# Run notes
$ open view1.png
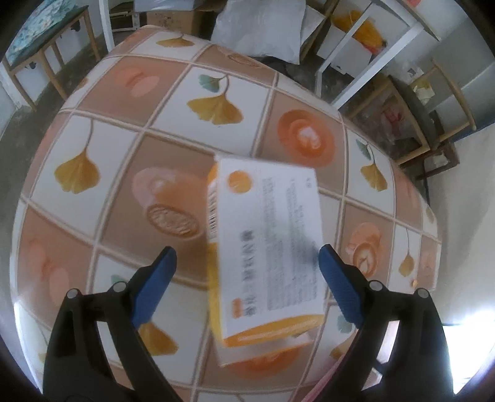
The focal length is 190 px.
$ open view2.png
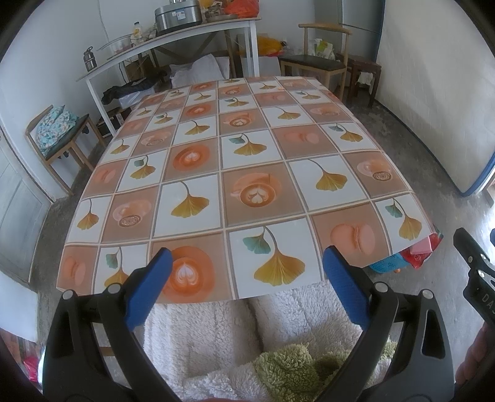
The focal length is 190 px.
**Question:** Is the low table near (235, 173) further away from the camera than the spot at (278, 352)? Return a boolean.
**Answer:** True

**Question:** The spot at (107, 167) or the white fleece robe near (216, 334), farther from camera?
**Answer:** Between the spot at (107, 167) and the white fleece robe near (216, 334), the greater distance from the camera belongs to the spot at (107, 167).

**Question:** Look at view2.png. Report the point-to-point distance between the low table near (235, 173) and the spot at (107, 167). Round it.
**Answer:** The distance separating the low table near (235, 173) and the spot at (107, 167) is roughly 11 inches.

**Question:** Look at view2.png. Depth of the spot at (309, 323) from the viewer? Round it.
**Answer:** The depth at the spot at (309, 323) is 7 inches.

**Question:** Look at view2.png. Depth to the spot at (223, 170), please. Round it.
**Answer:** Along the camera's viewing axis, the spot at (223, 170) is 11 inches out.

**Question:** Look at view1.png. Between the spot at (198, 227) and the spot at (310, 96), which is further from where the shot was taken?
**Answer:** Given the spot at (310, 96) and the spot at (198, 227), the farther one from the lens is the spot at (310, 96).

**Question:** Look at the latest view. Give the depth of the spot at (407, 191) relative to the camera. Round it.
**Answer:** The z-distance from the camera to the spot at (407, 191) is 9 inches.

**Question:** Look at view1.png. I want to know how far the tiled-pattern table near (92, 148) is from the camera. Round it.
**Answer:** The distance between the camera and the tiled-pattern table near (92, 148) comes out to 5 inches.

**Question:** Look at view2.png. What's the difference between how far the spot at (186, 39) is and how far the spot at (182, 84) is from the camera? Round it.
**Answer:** Subtracting the depth of the spot at (182, 84) from that of the spot at (186, 39) gives 10 inches.

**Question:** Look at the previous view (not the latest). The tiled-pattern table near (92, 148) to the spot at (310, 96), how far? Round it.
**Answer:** In the real scene, the tiled-pattern table near (92, 148) and the spot at (310, 96) are separated by 10 inches, point to point.

